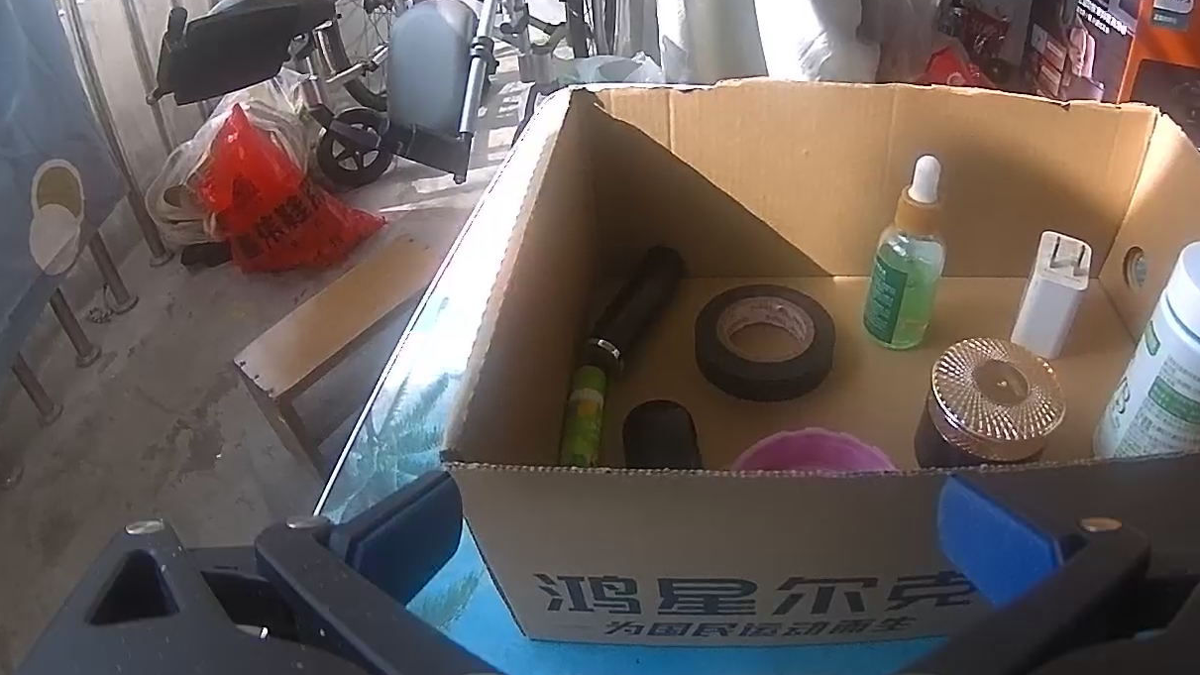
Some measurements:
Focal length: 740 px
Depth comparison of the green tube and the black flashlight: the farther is the black flashlight.
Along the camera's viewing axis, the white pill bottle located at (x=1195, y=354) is 23.7 centimetres out.
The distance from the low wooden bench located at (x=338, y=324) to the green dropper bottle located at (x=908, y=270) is 76.1 centimetres.
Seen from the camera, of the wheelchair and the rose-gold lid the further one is the wheelchair.
